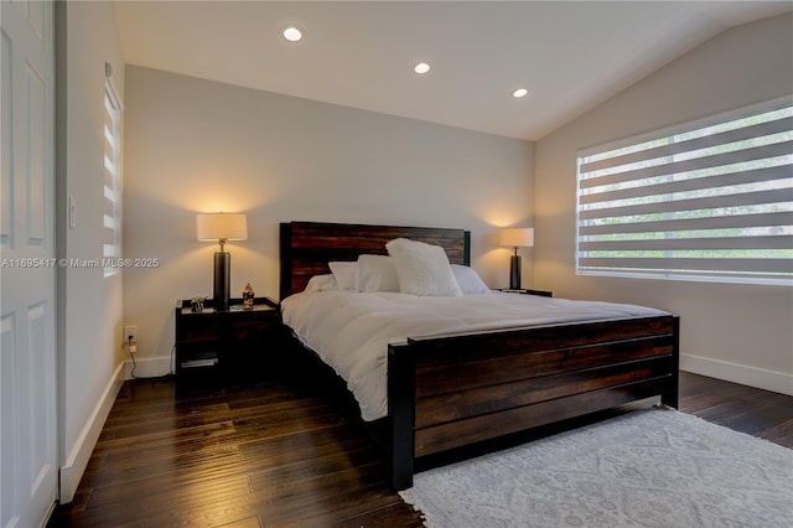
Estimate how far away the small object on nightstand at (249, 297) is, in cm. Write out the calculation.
Endpoints: (248, 283), (248, 309)
Real size ≈ 22.5 cm
Size in the image = 309 - 283 = 26 px
Focal length ≈ 400 px
Distance = focal length × real size / size in the image = 400 × 22.5 / 26 = 346.2 cm
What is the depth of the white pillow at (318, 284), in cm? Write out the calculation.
Endpoints: (303, 291), (337, 288)
Real size ≈ 29.6 cm
Size in the image = √((337 - 303)² + (291 - 288)²) = 34 px
Distance = focal length × real size / size in the image = 400 × 29.6 / 34 = 348.2 cm
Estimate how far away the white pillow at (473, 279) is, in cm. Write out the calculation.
Endpoints: (450, 265), (490, 292)
Real size ≈ 45.0 cm
Size in the image = √((490 - 450)² + (292 - 265)²) = 48 px
Distance = focal length × real size / size in the image = 400 × 45.0 / 48 = 375.0 cm
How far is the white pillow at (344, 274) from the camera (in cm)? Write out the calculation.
Endpoints: (328, 265), (357, 265)
Real size ≈ 25.3 cm
Size in the image = 357 - 328 = 29 px
Distance = focal length × real size / size in the image = 400 × 25.3 / 29 = 349.0 cm
